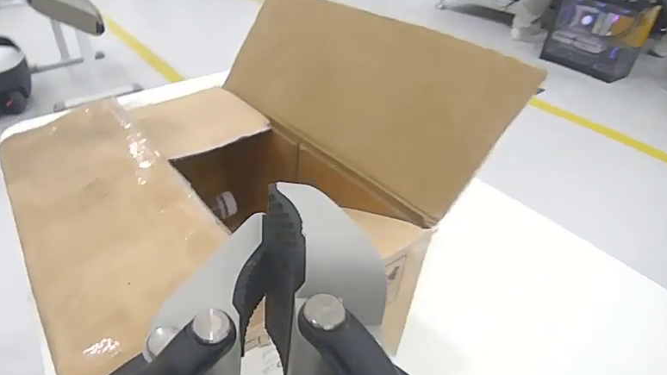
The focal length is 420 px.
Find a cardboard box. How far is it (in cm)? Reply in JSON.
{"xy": [375, 110], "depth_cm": 32.5}
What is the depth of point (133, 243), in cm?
26.8
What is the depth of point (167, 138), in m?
0.373
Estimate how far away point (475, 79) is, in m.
0.275
